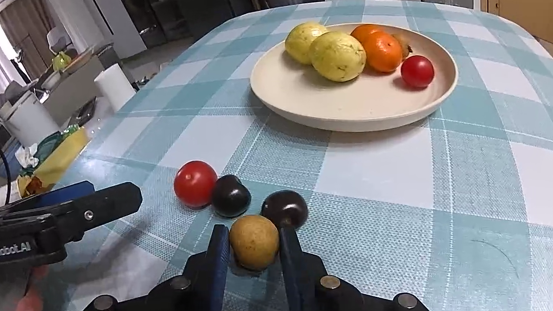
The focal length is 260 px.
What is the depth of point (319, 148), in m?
0.19
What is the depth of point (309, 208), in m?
0.16
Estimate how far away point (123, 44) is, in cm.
312.5
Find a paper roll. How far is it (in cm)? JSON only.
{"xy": [111, 83], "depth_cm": 54.7}
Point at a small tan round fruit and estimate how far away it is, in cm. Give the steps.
Position in the image: (253, 236)
Edge pixels: (254, 214), (254, 270)
Span in pixels = 270 - 214 = 56 px
Actual span ≈ 2.8 cm
Distance = focal length × actual span / span in pixels = 260 × 2.8 / 56 = 13.0 cm
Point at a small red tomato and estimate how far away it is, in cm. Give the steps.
Position in the image: (195, 179)
Edge pixels: (187, 206), (201, 161)
Span in pixels = √((201 - 187)² + (206 - 161)²) = 47 px
Actual span ≈ 3.2 cm
Distance = focal length × actual span / span in pixels = 260 × 3.2 / 47 = 17.7 cm
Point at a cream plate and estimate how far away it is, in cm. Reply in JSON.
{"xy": [374, 101], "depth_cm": 20.1}
